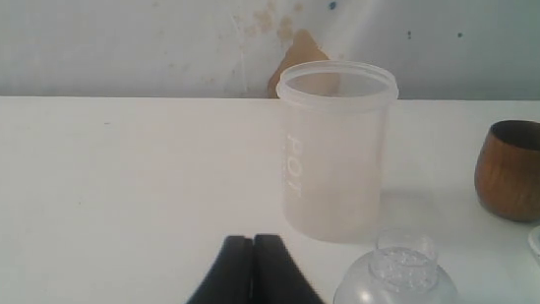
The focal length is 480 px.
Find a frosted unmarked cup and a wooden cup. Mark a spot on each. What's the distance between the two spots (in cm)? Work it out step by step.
Frosted unmarked cup: at (334, 155), depth ≈ 37.4 cm
Wooden cup: at (519, 170), depth ≈ 40.6 cm
Gap across the image ≈ 15.9 cm
Depth gap = 40.6 - 37.4 = 3.2 cm
Straight-line distance = √(gap across the image² + depth gap²) = √(15.9² + 3.2²) = 16.2 cm
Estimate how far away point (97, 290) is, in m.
0.373
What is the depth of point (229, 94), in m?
0.740
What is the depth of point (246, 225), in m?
0.441
